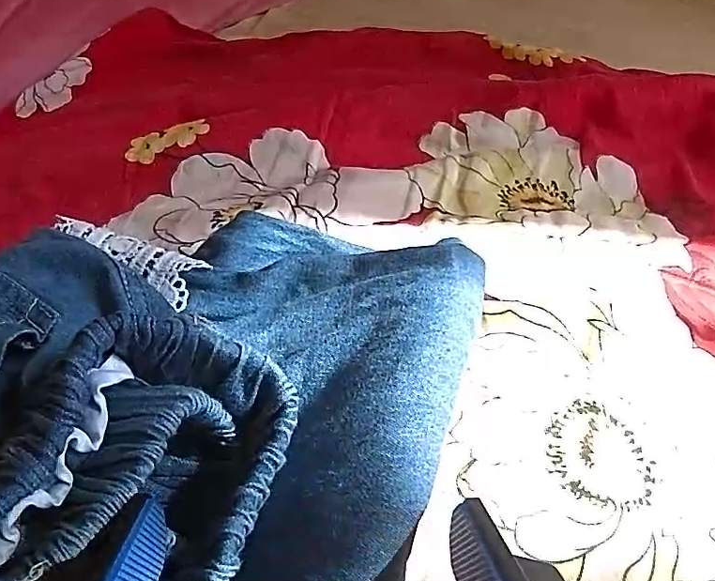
What's the camera's distance to the point at x=457, y=103? No need to be exact. Around 33 centimeters
Is the point at x=214, y=125 less than 20 centimeters out from the lens? Yes or no? No
Estimate the distance between the camera and the red floral bedspread @ x=595, y=329. No need to be exact. Answer "none" if you can't see it. Around 21 centimeters
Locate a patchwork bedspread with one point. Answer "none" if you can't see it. none
